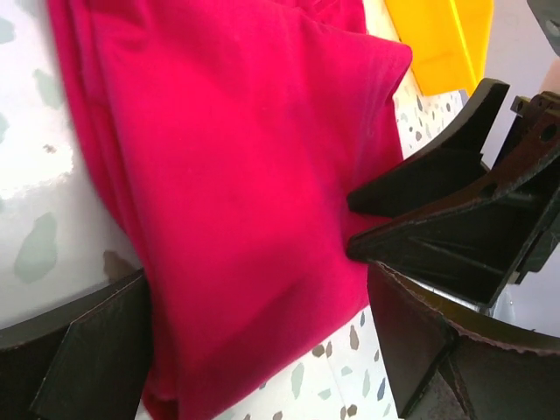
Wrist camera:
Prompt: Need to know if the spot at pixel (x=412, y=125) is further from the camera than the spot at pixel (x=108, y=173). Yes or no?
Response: Yes.

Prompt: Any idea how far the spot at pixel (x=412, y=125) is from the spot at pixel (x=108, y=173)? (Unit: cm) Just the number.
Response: 34.7

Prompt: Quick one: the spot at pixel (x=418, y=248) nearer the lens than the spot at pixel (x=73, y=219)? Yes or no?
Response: No.

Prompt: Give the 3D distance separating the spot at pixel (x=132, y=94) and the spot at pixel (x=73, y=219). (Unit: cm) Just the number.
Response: 5.2

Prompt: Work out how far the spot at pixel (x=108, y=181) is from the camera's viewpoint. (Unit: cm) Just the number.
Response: 13.3

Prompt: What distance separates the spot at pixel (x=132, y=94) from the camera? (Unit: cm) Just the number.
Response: 12.7

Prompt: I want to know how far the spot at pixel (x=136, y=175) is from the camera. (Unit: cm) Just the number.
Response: 12.3

